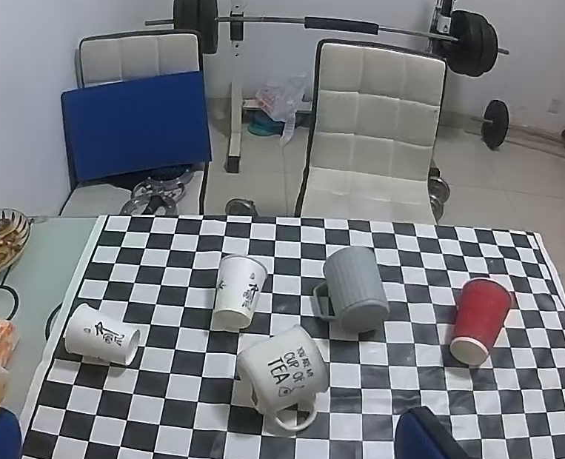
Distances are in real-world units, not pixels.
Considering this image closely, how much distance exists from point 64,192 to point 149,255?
705 mm

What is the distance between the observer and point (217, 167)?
2136mm

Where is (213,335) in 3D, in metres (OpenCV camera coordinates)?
(-0.096, 0.150, 0.627)

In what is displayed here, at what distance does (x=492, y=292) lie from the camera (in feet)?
2.04

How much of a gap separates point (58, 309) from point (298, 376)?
0.40m

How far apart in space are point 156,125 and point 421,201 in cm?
84.5

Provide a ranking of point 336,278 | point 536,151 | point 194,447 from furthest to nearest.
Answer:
point 536,151 → point 336,278 → point 194,447

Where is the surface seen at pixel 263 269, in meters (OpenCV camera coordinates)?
(-0.028, 0.059, 0.661)

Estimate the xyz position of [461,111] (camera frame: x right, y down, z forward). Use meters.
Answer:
(1.110, -0.731, 2.579)

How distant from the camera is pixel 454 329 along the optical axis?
2.047ft

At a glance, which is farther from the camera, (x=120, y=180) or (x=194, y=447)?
(x=120, y=180)

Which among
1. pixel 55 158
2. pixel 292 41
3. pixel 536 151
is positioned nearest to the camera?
pixel 55 158

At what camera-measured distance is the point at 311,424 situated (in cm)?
53.9

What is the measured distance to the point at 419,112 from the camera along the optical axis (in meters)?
1.32

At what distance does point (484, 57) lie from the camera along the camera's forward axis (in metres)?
1.84

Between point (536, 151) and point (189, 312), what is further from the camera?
point (536, 151)

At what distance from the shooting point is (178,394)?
0.56 m

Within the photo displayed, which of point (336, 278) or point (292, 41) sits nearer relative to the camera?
point (336, 278)

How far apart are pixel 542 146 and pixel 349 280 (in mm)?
2678

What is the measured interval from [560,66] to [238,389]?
111.08 inches

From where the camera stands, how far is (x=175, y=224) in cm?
79.3

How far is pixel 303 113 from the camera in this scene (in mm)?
2432

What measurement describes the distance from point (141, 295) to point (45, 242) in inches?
9.35
